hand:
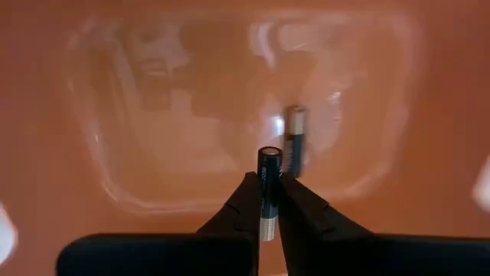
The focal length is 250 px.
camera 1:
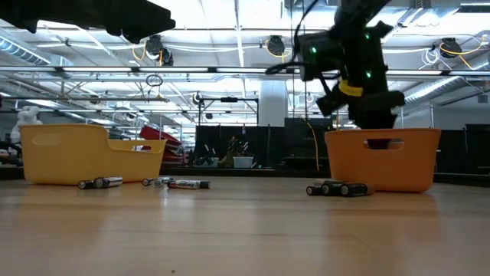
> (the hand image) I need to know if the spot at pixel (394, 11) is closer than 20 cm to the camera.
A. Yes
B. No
A
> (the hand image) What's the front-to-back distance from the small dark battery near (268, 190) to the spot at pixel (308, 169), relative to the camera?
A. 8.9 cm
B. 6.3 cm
B
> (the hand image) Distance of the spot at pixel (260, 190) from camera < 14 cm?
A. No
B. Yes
B
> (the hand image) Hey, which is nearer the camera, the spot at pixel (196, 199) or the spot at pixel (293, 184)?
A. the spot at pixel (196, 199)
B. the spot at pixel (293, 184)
B
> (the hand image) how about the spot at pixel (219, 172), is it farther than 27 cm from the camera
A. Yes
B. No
B
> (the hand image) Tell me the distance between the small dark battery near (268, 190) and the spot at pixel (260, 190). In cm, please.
1.0 cm
